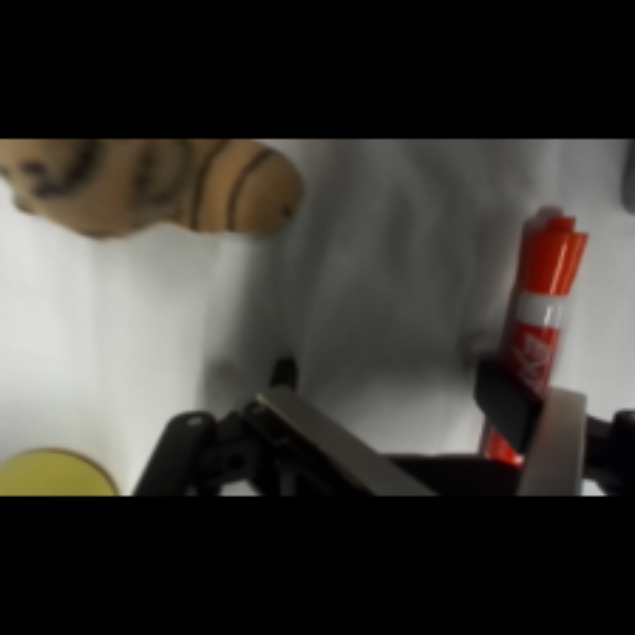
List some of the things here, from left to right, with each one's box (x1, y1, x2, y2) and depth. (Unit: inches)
1. brown striped toy: [0, 139, 303, 238], 2.3 in
2. red marker: [485, 218, 590, 465], 5.1 in

